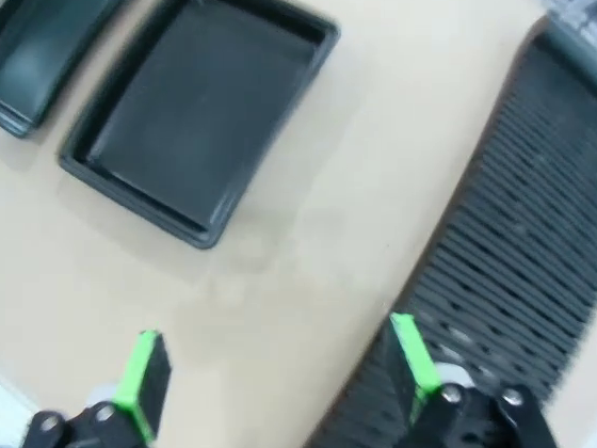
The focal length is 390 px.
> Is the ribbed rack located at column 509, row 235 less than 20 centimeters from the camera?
No
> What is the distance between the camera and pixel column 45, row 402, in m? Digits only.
0.255
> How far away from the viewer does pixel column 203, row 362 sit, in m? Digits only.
0.267
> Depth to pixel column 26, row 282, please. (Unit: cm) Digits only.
25.9
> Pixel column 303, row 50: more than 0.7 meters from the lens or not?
No
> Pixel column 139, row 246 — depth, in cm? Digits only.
26.8
